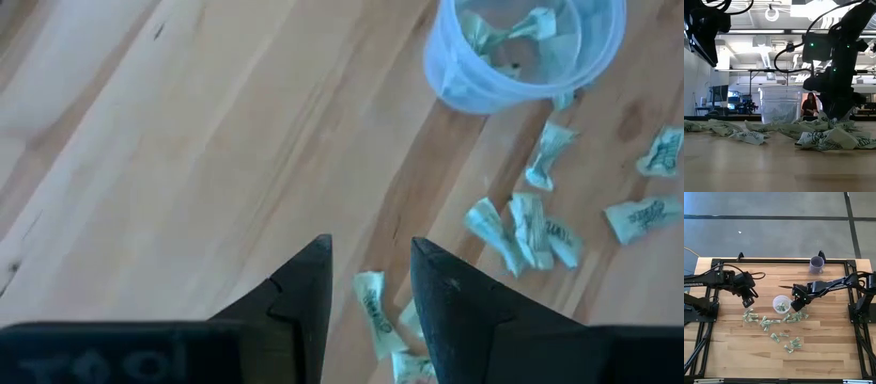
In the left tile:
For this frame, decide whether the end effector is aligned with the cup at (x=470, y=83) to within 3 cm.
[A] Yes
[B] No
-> B
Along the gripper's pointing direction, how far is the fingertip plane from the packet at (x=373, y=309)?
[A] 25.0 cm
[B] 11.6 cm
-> B
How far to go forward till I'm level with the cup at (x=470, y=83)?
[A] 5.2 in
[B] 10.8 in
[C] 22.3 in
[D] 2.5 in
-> A
